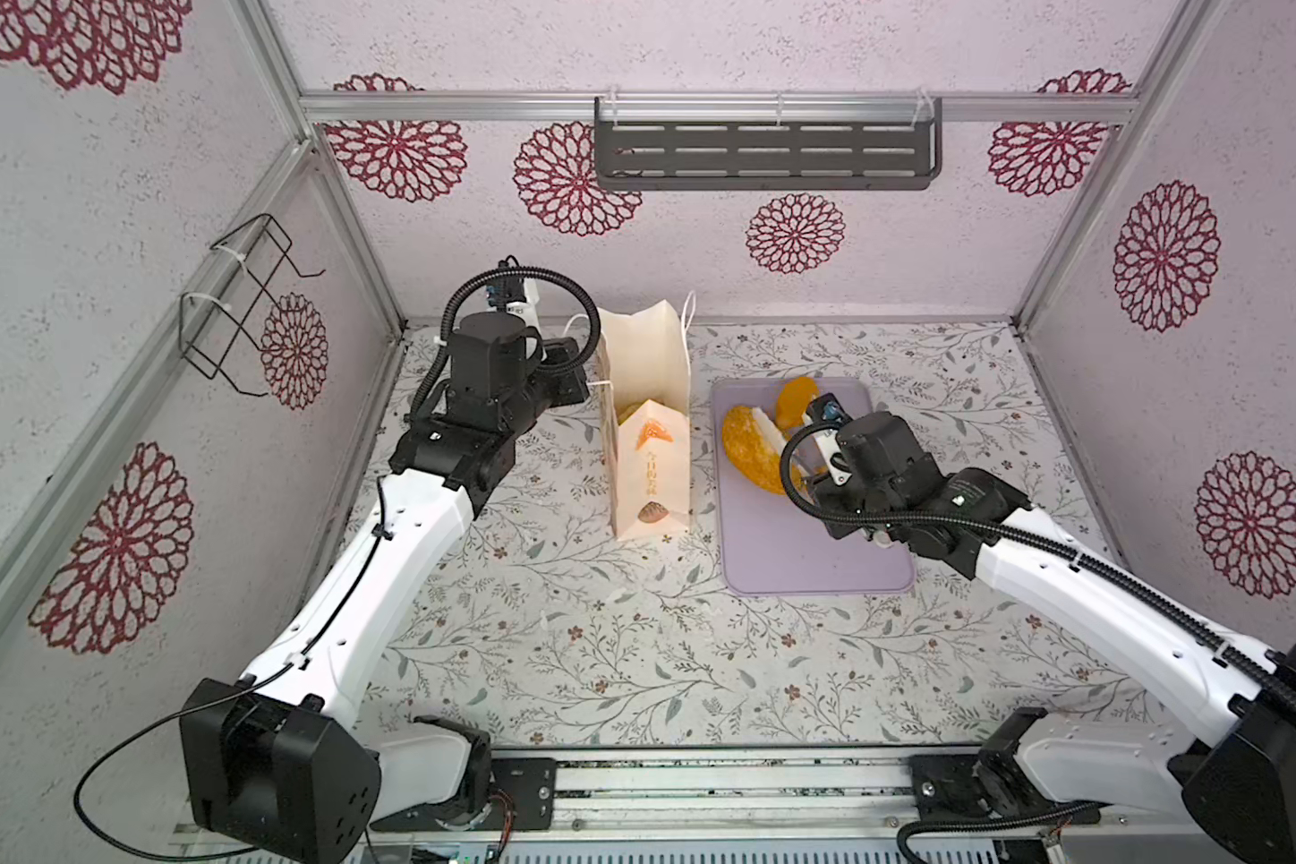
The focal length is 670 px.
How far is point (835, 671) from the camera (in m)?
0.845
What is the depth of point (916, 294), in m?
1.261
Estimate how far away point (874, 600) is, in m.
0.906
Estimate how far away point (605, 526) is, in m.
0.975
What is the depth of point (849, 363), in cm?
118.2
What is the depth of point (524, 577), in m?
0.928
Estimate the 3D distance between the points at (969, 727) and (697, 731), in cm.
33.0
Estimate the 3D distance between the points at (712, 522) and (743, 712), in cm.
25.8
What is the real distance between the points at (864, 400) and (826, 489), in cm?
44.2
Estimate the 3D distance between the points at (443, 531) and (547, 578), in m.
0.439
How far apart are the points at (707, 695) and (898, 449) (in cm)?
43.3
